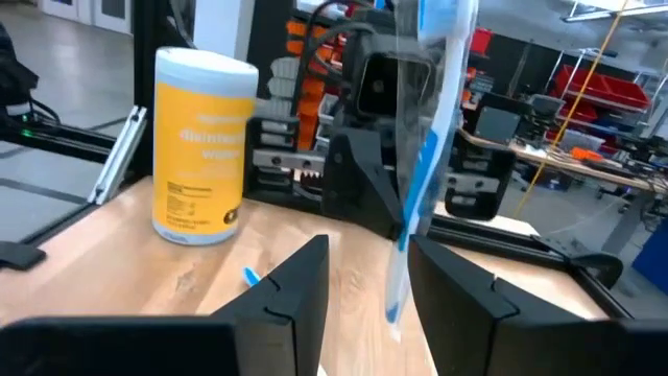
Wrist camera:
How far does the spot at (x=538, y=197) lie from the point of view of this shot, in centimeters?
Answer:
About 367.9 centimeters from the camera.
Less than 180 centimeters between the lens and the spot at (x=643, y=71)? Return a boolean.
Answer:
false
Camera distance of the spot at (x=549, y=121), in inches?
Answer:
93.7 inches, roughly.
